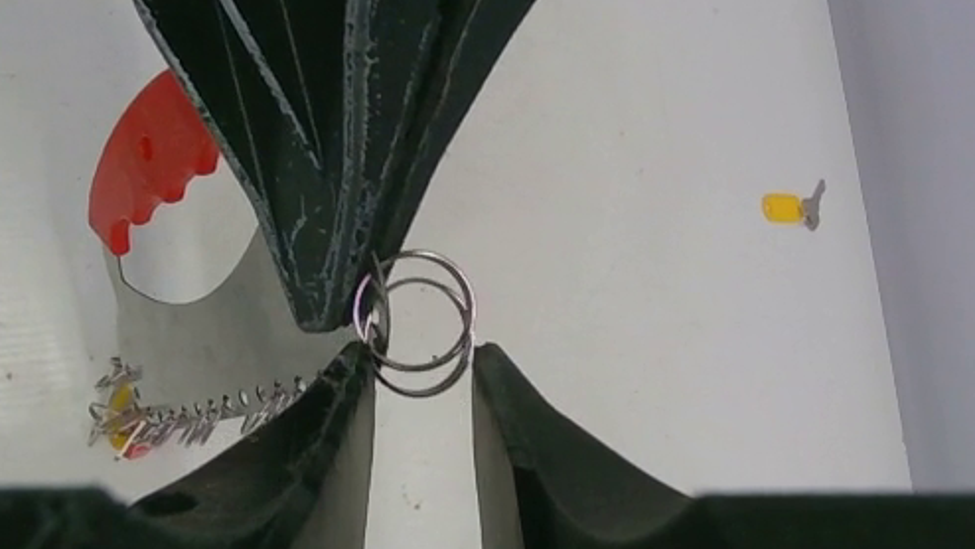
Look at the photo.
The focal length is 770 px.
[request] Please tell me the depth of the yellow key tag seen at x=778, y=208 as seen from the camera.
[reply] The yellow key tag seen at x=778, y=208 is at a depth of 58.7 centimetres.
